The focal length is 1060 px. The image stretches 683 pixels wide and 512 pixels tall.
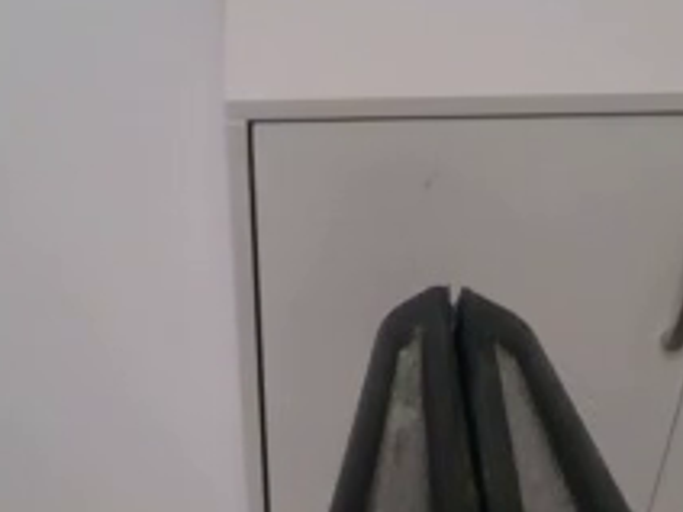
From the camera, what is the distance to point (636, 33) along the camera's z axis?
621mm

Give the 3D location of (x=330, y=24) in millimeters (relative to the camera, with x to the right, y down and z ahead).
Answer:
(-6, -130, 615)

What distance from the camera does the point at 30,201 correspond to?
90.5 centimetres

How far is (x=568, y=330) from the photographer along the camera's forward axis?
630 millimetres

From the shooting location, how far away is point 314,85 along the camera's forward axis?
0.537 meters

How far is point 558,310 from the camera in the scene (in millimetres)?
622

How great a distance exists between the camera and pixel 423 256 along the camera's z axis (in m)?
0.585

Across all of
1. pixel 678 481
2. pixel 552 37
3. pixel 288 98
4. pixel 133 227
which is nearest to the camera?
pixel 288 98

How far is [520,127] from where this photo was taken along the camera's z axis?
0.551m

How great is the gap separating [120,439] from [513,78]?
658 mm

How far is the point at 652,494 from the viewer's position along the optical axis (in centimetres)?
73.3

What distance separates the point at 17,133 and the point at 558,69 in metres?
0.481

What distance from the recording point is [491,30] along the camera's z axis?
614 millimetres

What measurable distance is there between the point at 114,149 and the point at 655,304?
46.8 cm

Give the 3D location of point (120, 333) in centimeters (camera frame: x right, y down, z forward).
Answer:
(-20.6, 7.4, 98.8)

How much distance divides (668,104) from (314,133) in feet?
0.612

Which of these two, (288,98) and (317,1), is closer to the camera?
(288,98)

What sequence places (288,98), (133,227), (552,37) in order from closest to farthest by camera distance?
(288,98) → (552,37) → (133,227)

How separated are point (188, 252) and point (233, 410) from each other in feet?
0.622

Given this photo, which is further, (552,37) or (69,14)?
(69,14)

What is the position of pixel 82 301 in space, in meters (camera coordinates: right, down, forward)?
(-0.236, 0.043, 0.966)

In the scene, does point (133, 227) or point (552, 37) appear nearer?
point (552, 37)

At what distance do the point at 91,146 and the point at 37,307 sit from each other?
0.174 m
